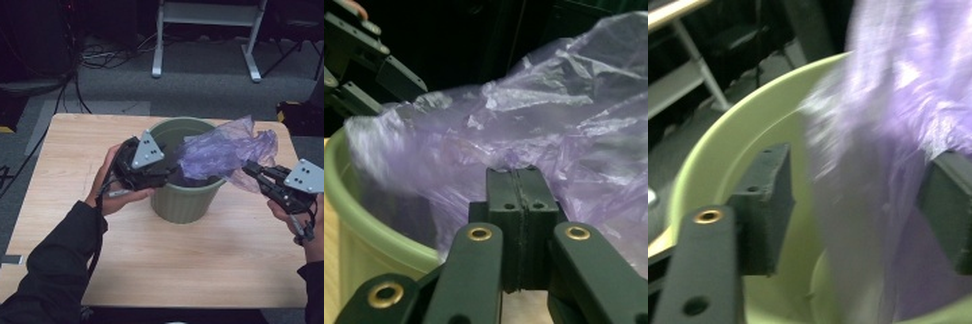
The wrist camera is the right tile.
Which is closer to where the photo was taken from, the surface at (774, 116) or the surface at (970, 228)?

the surface at (970, 228)

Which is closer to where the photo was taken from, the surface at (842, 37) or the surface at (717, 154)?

the surface at (717, 154)

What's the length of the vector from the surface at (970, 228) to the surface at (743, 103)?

roughly 0.192 meters

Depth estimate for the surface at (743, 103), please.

roughly 0.229 meters

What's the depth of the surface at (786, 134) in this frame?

roughly 0.258 meters

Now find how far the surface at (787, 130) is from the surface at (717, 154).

roughly 0.069 meters

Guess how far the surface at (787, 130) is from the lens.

roughly 0.258 meters

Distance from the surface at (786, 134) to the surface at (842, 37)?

roughly 1.353 meters

